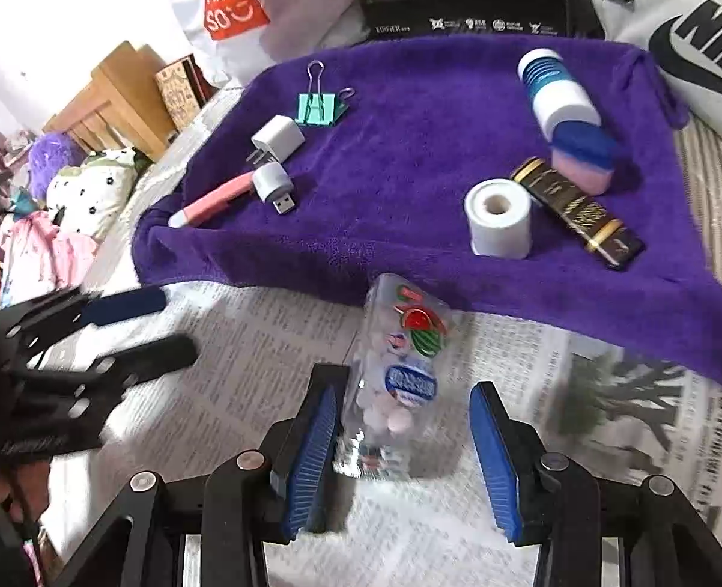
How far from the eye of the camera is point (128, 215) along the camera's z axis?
1.179ft

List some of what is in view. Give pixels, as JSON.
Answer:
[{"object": "clear plastic bottle", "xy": [395, 387]}]

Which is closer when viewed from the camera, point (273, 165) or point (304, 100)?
point (273, 165)

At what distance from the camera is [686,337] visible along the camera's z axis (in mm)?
104

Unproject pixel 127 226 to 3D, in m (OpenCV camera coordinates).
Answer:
(-0.261, -0.074, 0.347)

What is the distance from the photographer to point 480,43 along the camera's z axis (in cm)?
21.9

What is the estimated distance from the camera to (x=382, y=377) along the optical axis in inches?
5.11

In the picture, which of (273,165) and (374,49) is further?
(374,49)

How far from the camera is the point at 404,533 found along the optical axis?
0.13m

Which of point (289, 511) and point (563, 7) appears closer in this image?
point (289, 511)

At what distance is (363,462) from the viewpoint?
120mm

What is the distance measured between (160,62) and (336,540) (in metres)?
0.96

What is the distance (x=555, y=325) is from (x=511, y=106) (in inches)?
6.23

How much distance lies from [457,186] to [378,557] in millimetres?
191

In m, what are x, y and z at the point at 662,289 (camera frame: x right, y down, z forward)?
(0.108, -0.002, 0.100)

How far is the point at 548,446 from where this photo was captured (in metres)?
0.12

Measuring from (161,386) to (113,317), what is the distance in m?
0.06

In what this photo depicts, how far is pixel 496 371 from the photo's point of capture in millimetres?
148
